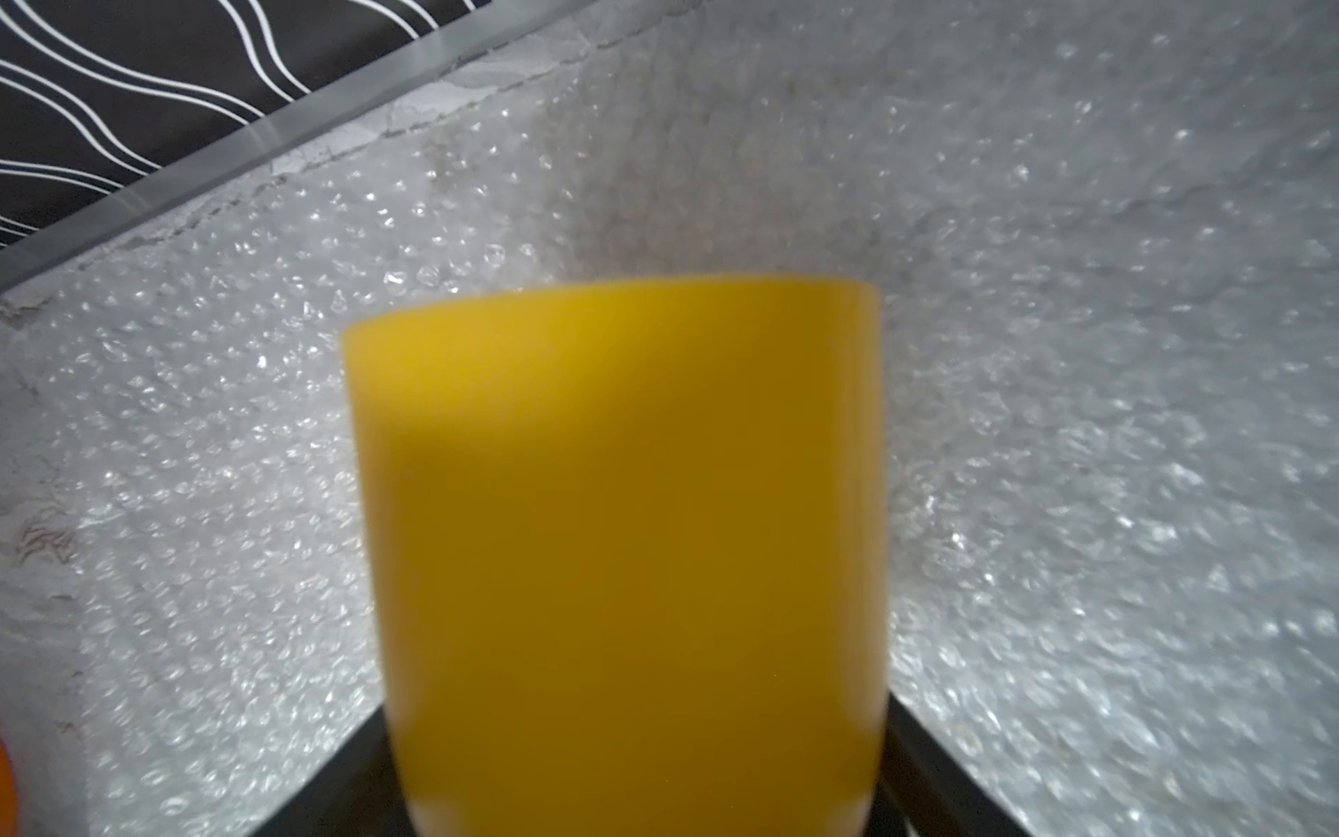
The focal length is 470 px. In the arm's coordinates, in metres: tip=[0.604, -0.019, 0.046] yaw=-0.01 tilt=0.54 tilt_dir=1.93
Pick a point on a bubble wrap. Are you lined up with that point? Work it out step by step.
Bubble wrap: pixel (1067, 167)
Going straight down, the gripper lands at: (679, 626)
Error right in the image ≈ 0.085 m
Error up in the image ≈ 0.100 m
Image right, in the arm's axes = (cos(yaw), sin(yaw)) = (cos(-0.01), sin(-0.01)) = (1.000, -0.010)
Image up, in the arm's axes = (-sin(yaw), cos(yaw)) = (0.010, 1.000)
Move = error right × image right + error up × image up = 0.085 × (1.000, -0.010) + 0.100 × (0.010, 1.000) = (0.086, 0.099) m
New position = tip + move = (0.604, -0.019) + (0.086, 0.099) = (0.690, 0.080) m
Distance to move = √(0.086² + 0.099²) = 0.131 m
Lined up (within 0.02 m)? 0.131 ≥ 0.02, so no
